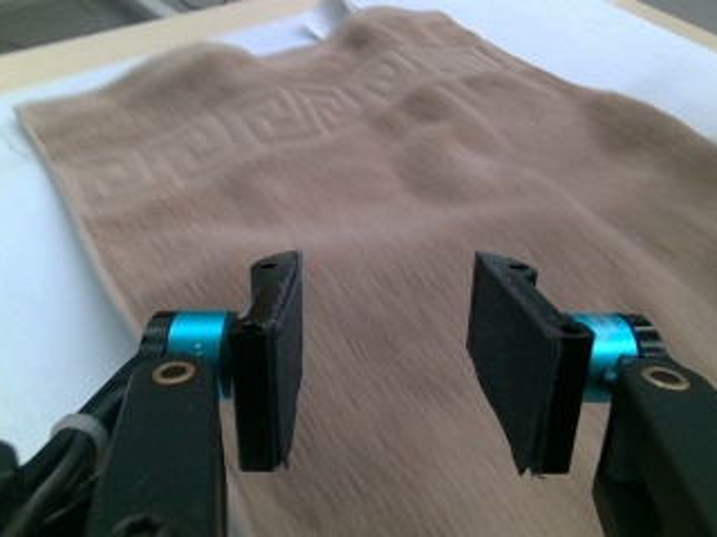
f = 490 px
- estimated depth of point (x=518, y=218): 10 in
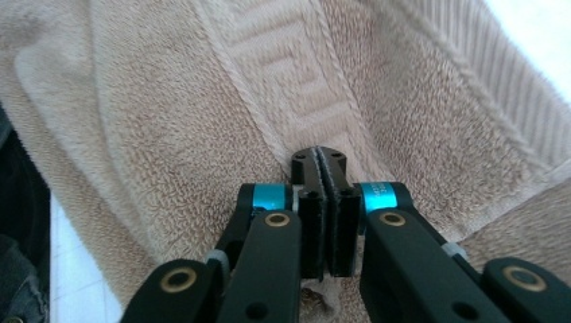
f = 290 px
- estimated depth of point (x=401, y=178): 5 in
